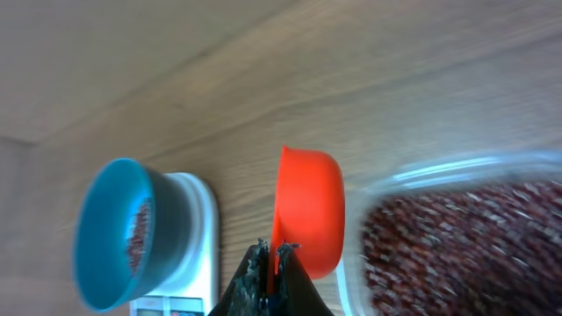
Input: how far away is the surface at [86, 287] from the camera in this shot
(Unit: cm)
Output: 33.2 cm.
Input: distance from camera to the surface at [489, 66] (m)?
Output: 0.238 m.
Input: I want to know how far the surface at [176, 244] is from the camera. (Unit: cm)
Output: 31.1 cm.
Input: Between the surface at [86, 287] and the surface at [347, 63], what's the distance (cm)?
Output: 39.7 cm.
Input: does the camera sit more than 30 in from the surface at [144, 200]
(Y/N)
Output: N.
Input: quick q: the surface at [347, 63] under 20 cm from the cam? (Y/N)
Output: N.
